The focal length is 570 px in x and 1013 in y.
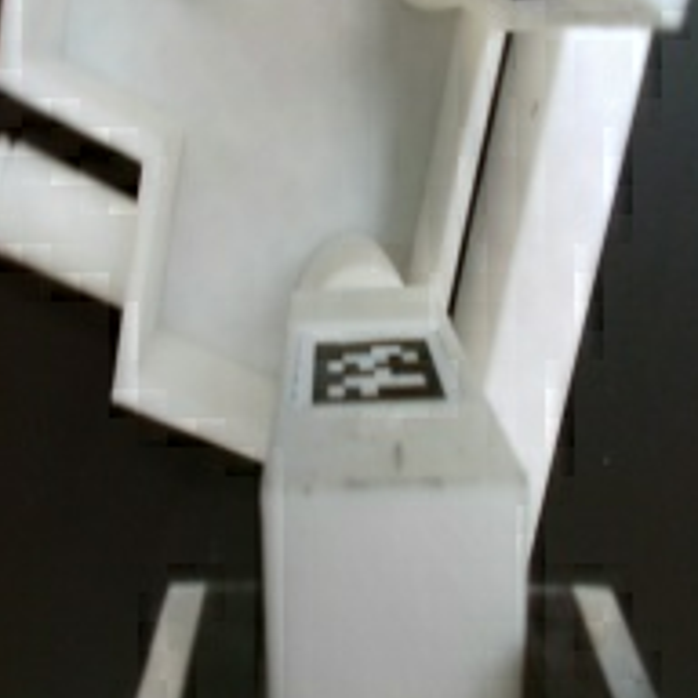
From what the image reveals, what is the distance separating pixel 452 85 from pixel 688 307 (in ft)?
0.284

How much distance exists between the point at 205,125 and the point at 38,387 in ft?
0.199

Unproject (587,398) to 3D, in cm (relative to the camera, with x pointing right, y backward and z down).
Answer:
(7.2, -17.4, 0.8)

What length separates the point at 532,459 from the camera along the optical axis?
0.143 meters

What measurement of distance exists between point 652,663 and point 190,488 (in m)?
0.152

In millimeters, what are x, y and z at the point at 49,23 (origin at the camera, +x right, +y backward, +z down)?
(-68, -129, -41)

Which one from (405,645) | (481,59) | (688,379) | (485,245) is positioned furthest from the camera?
(688,379)

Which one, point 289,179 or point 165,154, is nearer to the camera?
point 165,154

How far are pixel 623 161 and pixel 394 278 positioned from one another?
7.4 centimetres

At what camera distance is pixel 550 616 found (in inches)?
2.98

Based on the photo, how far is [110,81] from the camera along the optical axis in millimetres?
141

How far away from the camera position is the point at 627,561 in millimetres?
185

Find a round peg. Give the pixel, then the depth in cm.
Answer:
[9,187], 12.8 cm

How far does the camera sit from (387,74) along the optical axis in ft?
0.489

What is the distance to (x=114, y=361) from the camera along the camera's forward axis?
15.6 centimetres

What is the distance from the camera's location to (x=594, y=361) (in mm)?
173

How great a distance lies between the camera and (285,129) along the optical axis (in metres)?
0.149

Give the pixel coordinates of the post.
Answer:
[379,470]
